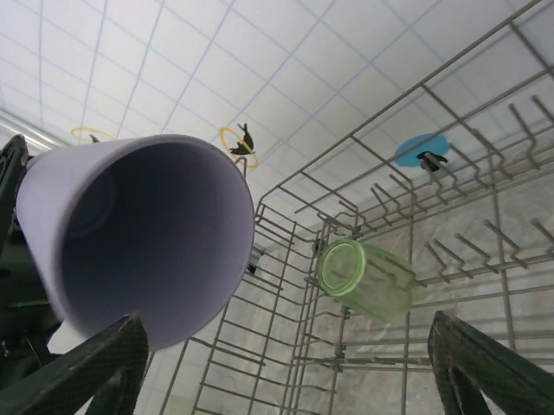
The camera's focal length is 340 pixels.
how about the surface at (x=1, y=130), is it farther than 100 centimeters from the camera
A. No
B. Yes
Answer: A
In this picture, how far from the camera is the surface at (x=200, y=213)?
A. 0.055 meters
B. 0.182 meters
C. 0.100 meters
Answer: B
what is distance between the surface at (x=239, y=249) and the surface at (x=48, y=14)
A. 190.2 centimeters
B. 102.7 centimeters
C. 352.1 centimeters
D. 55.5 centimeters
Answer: D
